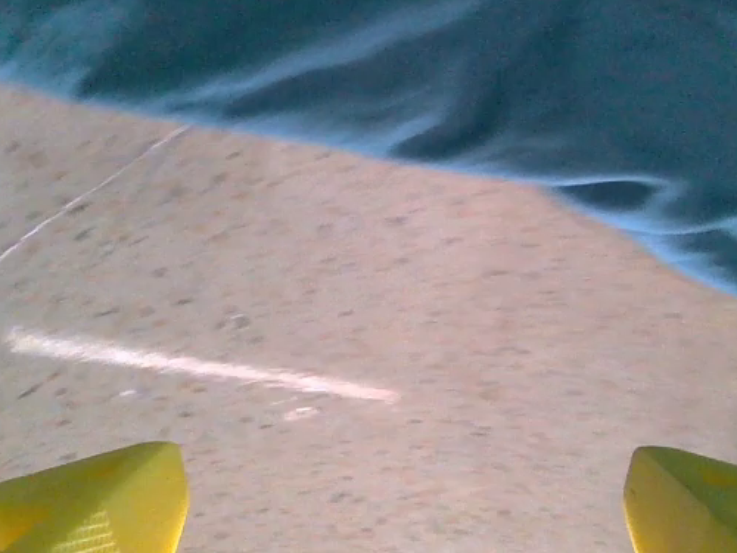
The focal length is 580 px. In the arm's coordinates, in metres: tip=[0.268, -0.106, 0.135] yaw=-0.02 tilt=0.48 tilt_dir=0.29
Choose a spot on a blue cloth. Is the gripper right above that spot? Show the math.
Blue cloth: pixel (640, 64)
Going straight down, the gripper lands at: (245, 257)
Gap right in the picture ≈ 0.170 m
Gap up in the picture ≈ 0.064 m
Picture right, in the arm's axes = (cos(yaw), sin(yaw)) = (cos(-0.02), sin(-0.02)) = (1.000, -0.020)
Picture up, in the arm's axes = (-sin(yaw), cos(yaw)) = (0.020, 1.000)
Move = gap right · picture right + gap up · picture up = 0.170 · (1.000, -0.020) + 0.064 · (0.020, 1.000) = (0.171, 0.061) m
Target = tip + move = (0.268, -0.106) + (0.171, 0.061) = (0.439, -0.045) m
Distance to move = √(0.171² + 0.061²) = 0.182 m
Lined up (within 0.02 m)? 0.182 ≥ 0.02, so no
